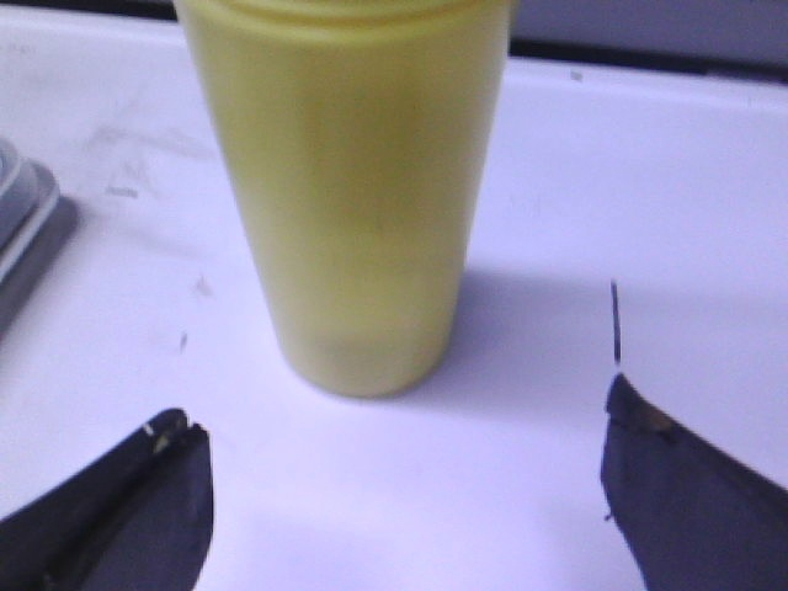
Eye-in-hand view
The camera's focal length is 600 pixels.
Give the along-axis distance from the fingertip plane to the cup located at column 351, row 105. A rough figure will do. Roughly 0.01 meters ahead of the tips.
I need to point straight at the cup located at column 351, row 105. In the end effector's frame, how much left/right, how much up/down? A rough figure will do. You'd move 0.01 meters to the left and 0.06 meters up.
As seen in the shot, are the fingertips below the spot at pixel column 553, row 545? No.
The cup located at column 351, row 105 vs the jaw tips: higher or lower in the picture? The cup located at column 351, row 105 is higher in the picture.
